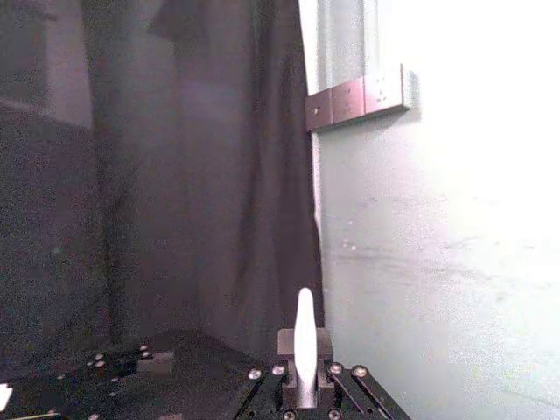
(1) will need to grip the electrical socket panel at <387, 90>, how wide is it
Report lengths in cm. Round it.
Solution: ~9 centimetres
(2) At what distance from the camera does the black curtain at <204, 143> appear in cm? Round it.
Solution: ~78 centimetres
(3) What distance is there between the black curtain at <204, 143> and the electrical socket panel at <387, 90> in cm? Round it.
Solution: ~41 centimetres
